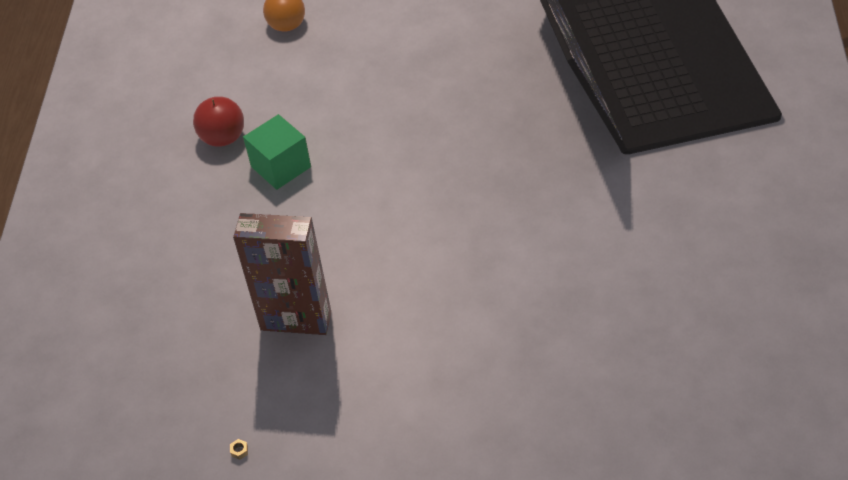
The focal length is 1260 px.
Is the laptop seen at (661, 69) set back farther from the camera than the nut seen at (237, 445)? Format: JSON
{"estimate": true}
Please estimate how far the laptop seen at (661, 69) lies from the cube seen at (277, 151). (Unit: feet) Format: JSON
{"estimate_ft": 1.9}
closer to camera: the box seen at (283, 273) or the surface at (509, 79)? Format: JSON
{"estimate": "box seen at (283, 273)"}
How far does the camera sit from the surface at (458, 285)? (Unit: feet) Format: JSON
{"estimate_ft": 5.3}
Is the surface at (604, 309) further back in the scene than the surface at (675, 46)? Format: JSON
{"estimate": false}
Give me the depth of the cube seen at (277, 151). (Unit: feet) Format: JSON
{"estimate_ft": 5.5}
